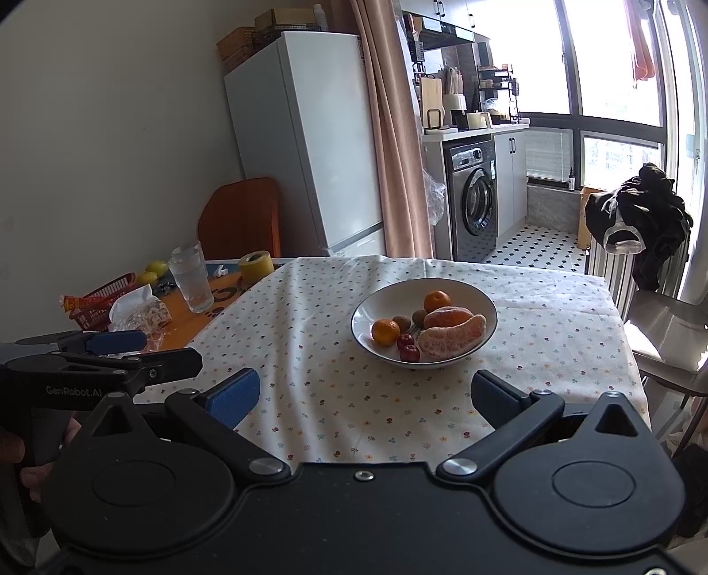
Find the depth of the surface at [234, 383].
10.7 cm

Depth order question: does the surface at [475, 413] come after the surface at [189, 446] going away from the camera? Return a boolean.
true

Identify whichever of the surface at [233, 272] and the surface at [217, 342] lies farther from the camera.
the surface at [233, 272]

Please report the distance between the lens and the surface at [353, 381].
41.8 cm

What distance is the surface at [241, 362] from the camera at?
48.1 cm

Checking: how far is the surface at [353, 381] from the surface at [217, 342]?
27.2 cm

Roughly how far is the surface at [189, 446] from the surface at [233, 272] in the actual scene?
81.9 cm

